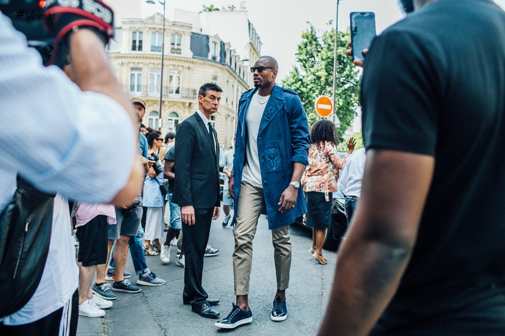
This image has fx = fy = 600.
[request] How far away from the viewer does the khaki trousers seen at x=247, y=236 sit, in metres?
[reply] 4.545 m
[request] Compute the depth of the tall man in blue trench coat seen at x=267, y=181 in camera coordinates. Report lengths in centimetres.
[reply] 458.2 cm
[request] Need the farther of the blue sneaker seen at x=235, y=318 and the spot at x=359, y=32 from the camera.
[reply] the blue sneaker seen at x=235, y=318
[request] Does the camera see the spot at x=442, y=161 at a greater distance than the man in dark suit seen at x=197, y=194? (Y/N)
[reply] N
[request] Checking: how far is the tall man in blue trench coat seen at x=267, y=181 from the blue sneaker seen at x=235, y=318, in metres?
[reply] 1.043 m
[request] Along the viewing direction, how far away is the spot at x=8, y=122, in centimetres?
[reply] 197.1 cm
